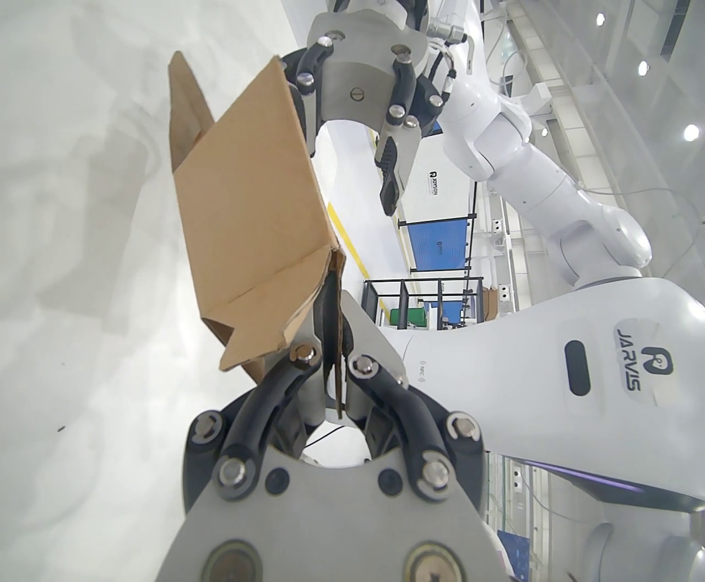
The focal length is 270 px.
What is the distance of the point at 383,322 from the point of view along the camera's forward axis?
3154 millimetres

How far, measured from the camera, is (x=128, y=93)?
0.658 feet

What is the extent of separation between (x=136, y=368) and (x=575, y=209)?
2.050 ft

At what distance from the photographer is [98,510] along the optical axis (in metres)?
0.175

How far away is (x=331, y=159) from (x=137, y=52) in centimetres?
46.5

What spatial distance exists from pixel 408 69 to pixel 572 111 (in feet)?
19.364

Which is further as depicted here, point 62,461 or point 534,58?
point 534,58

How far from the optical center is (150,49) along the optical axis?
214 mm

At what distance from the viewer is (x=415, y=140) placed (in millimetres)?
136

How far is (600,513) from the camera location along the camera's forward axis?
31.2cm

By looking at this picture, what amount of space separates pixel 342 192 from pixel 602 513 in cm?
226.8

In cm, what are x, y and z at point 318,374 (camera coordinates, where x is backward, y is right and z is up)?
(-9.0, -0.6, -2.7)

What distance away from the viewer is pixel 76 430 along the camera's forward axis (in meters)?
0.169

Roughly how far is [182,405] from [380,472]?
0.260 metres

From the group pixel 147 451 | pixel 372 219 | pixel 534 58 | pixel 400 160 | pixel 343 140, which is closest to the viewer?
pixel 400 160

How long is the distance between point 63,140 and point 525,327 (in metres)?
0.553

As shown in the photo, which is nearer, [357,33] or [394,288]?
[357,33]

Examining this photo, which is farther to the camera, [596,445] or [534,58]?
[534,58]

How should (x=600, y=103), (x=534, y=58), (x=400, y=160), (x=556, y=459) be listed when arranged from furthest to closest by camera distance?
(x=534, y=58)
(x=600, y=103)
(x=556, y=459)
(x=400, y=160)

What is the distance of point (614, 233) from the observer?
0.384 meters

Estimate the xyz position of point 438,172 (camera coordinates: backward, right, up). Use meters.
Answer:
(-3.299, 1.289, 1.566)

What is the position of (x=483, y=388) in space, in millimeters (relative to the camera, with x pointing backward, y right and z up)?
(-402, 227, -144)

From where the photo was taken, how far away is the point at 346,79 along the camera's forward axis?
143 millimetres
